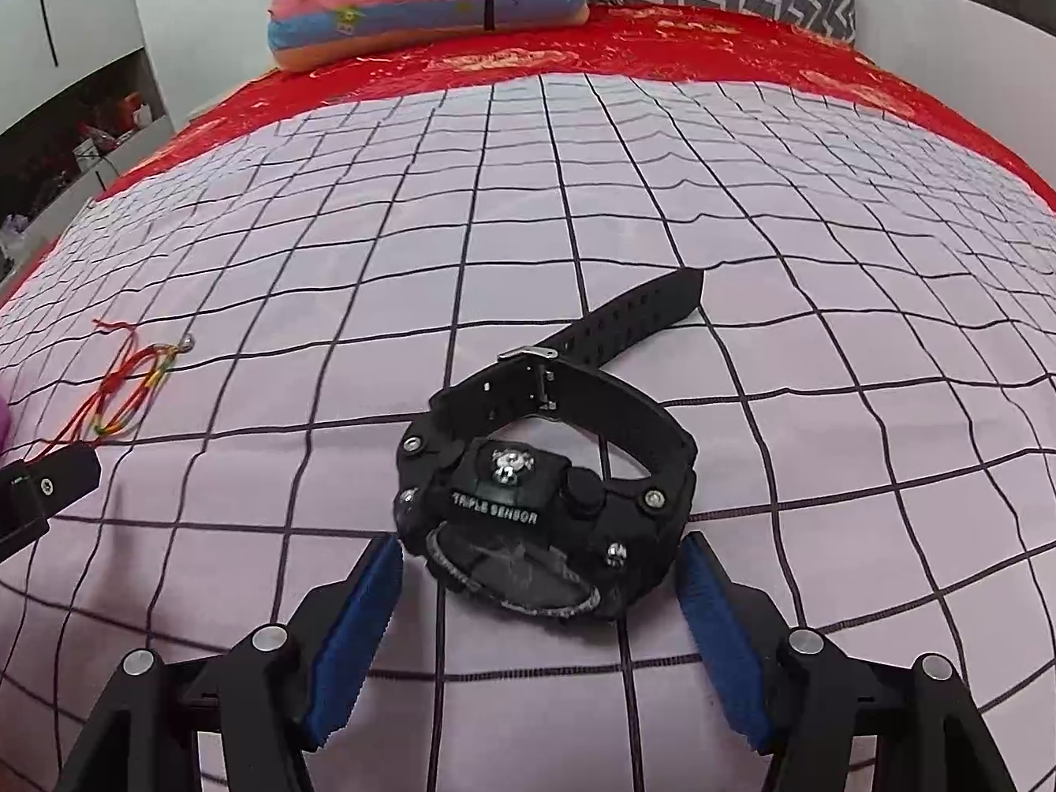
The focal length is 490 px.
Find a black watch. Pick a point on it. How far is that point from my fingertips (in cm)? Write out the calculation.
Where the fingertips would meet: pixel (543, 562), depth ≈ 12.9 cm
Black watch: pixel (544, 498), depth ≈ 8.1 cm
Ahead = object depth - fingertip depth = 8.1 - 12.9 = -4.8 cm
Right of the fingertips ≈ 0.0 cm
Down from the fingertips ≈ -2.5 cm
Straight-line distance = √(ahead² + right² + down²) = √((-4.8)² + 0.0² + (-2.5)²) = 5.4 cm
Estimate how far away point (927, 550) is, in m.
0.11
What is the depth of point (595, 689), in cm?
10.3
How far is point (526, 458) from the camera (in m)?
0.09
